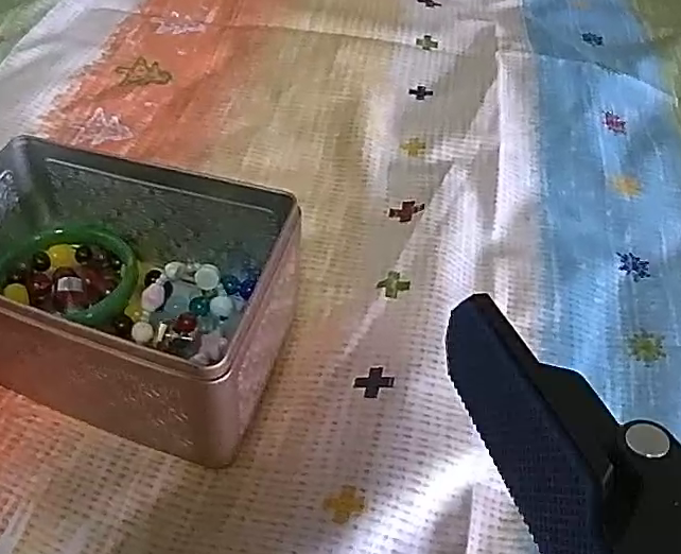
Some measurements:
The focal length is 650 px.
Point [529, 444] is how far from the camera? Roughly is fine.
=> 9 cm
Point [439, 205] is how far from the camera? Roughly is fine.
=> 36 cm
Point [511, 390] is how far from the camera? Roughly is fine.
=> 10 cm
